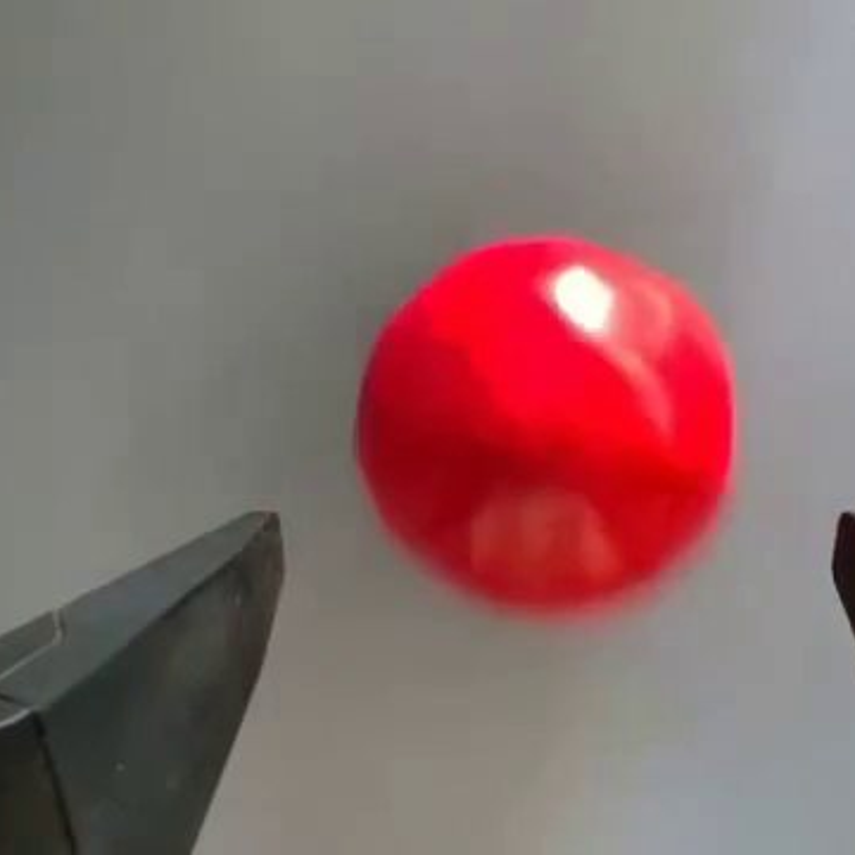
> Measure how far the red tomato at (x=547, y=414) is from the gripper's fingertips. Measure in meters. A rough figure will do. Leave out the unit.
0.04
